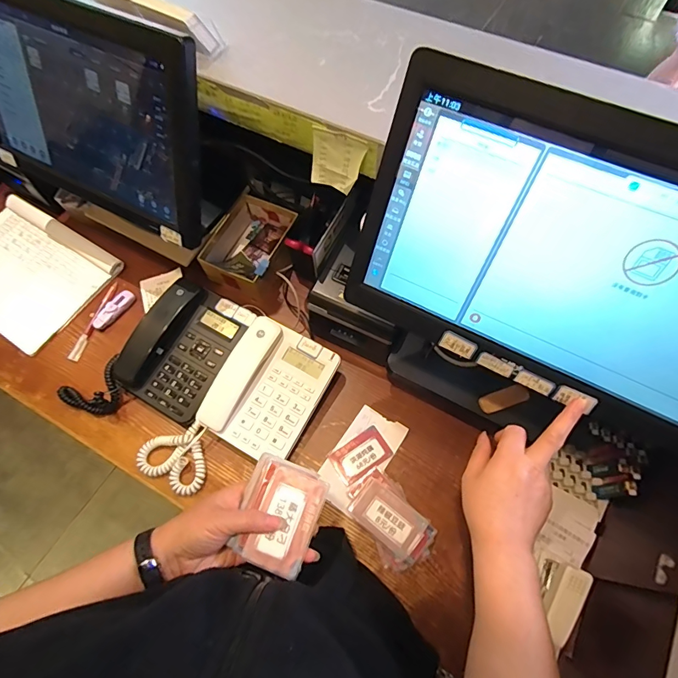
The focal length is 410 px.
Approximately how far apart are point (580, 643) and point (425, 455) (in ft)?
0.948

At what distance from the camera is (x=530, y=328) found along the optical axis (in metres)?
0.408

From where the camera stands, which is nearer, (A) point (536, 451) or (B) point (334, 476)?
(A) point (536, 451)

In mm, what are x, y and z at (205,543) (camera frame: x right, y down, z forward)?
(-125, 191, 382)

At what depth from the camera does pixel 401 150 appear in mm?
377

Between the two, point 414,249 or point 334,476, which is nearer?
point 414,249

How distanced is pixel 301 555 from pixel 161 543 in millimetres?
132

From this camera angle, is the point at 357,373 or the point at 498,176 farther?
the point at 357,373

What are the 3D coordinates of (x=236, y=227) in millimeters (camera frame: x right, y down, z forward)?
(-198, -215, 789)

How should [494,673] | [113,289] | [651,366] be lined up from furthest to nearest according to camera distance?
1. [113,289]
2. [651,366]
3. [494,673]

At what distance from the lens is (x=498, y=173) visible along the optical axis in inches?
13.93

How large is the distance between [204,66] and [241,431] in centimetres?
50.4

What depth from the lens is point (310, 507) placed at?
411 mm

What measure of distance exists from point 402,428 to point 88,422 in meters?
0.504

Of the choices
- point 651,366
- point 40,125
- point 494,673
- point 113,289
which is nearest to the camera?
point 494,673

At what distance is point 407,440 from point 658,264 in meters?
0.400

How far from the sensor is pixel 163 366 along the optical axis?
2.160 feet

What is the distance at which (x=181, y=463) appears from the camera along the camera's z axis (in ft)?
2.018

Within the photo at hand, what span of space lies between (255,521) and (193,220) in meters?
0.405

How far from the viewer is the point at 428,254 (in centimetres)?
41.8

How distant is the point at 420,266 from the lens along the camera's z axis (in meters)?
0.427

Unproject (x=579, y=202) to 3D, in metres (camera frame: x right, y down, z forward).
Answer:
(0.200, -0.113, 0.340)

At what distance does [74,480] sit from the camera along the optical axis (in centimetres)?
140.7
